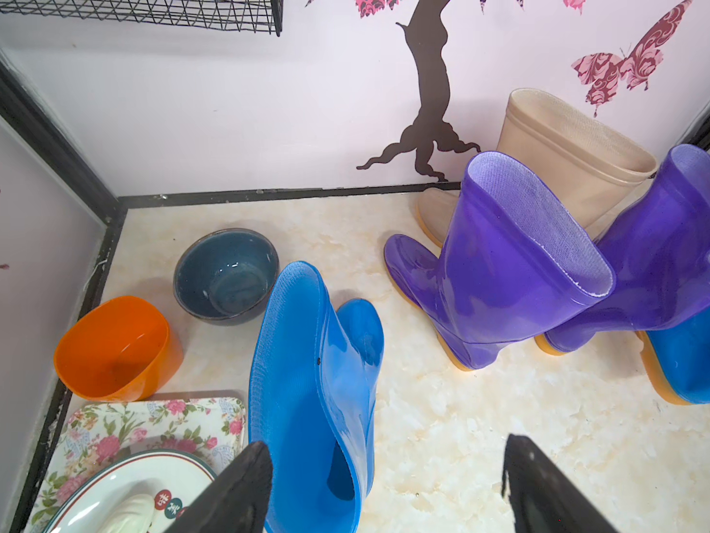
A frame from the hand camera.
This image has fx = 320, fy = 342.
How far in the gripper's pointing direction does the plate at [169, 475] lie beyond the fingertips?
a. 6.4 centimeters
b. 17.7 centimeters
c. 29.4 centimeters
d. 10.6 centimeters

b

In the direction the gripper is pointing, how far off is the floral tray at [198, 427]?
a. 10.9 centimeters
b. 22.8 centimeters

b

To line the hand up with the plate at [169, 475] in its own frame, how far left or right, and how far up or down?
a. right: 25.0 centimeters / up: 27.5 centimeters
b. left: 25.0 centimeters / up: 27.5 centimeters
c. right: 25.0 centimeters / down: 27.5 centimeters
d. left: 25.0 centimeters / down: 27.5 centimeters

d

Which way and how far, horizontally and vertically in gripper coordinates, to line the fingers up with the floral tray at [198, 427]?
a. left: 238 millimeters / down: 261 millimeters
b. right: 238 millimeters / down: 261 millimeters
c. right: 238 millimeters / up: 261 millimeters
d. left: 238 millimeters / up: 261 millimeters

a

